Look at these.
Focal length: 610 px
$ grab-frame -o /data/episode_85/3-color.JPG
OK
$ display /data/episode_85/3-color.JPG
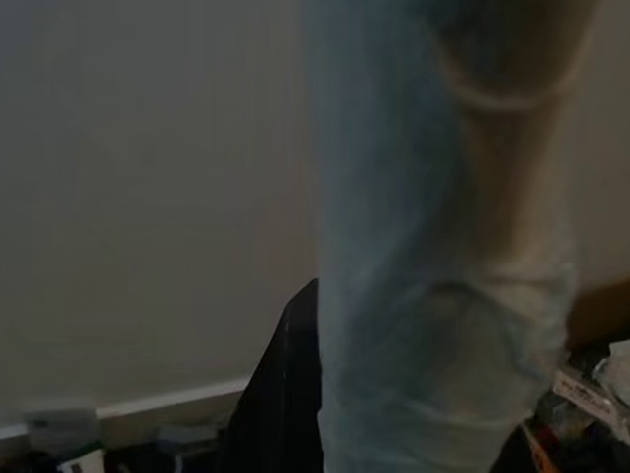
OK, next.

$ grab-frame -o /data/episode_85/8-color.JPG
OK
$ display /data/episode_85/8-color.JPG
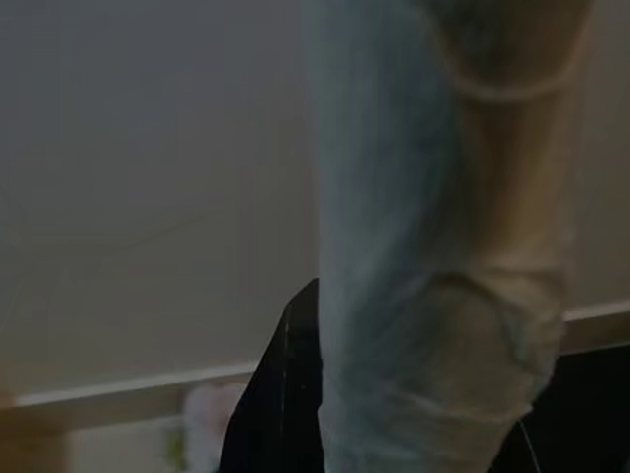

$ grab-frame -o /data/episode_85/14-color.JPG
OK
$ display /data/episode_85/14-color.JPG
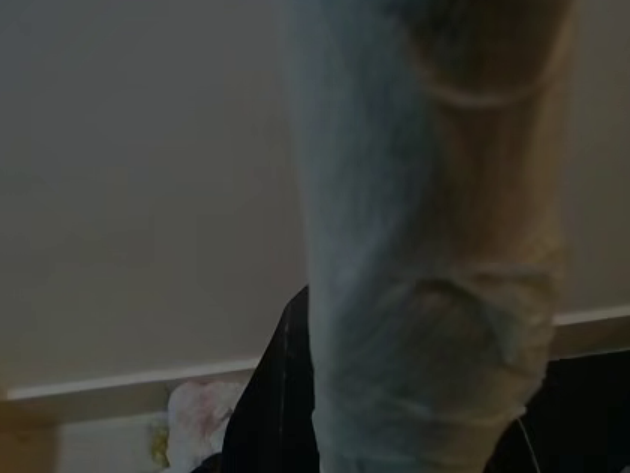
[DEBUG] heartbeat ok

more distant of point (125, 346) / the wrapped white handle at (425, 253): point (125, 346)
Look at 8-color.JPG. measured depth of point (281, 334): 8.1 cm
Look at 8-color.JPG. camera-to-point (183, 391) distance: 79.7 cm
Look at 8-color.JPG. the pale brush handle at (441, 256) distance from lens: 5.4 cm
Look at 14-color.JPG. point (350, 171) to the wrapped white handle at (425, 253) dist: 0.9 cm
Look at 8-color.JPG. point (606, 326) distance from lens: 80.7 cm
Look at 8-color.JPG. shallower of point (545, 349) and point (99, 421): point (545, 349)
